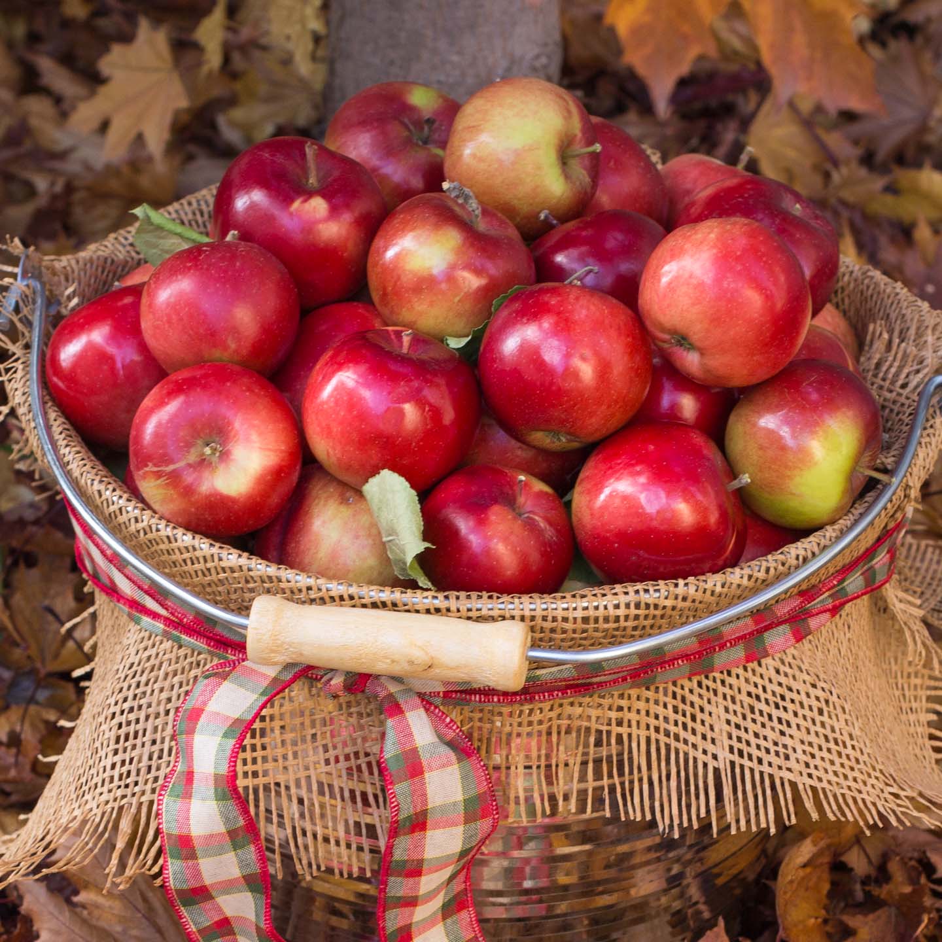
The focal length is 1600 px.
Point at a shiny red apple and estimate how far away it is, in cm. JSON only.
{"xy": [390, 408], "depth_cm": 63.2}
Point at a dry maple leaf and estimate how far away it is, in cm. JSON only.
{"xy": [134, 94], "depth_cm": 105.2}
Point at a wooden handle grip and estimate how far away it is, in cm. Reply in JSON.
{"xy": [388, 644], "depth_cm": 56.5}
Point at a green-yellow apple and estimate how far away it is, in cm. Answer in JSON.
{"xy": [804, 443], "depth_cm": 65.7}
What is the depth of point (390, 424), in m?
0.63
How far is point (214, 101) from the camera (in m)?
1.21
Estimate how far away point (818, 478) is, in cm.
65.7
